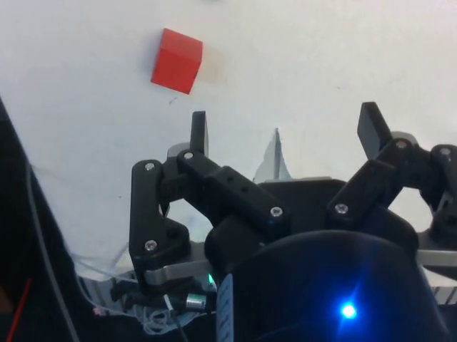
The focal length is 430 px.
If I'm looking through this camera, how far away is the red cube?
A. 50.6cm B. 33.7cm
A.

Determine whether the red cube is wider than 2cm.
A. Yes B. No
A.

